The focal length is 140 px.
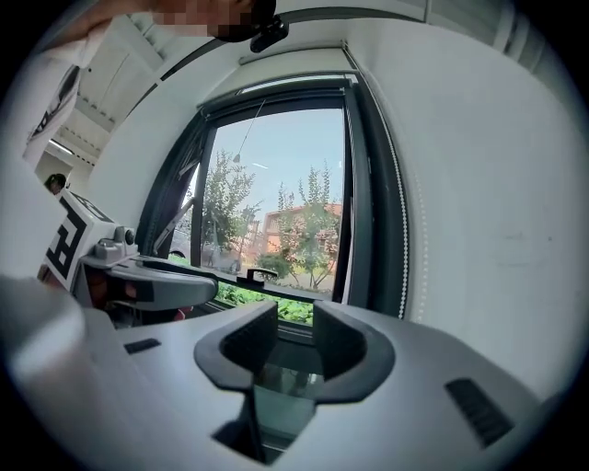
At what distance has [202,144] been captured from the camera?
53.9cm

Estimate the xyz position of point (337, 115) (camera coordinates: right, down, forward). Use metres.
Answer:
(0.171, -0.486, 0.459)

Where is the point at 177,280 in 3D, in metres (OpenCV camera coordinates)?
(-0.106, 0.042, 0.098)

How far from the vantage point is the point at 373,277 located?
8.41 inches

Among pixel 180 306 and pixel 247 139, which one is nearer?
pixel 180 306

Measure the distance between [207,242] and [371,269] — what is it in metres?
0.647

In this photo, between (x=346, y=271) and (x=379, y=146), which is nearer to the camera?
(x=379, y=146)

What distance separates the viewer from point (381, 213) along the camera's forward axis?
22.2cm

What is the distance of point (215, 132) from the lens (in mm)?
578

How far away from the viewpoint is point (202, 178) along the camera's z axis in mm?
570

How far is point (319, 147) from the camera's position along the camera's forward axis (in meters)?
0.471

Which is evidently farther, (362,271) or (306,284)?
(306,284)

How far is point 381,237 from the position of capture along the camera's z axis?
8.46 inches

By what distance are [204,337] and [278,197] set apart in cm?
49.3

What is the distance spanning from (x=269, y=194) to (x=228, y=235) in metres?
0.241

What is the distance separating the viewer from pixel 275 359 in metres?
0.218

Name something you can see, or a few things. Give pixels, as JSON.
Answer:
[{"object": "bead chain", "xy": [405, 230]}]

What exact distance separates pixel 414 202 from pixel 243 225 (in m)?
0.532
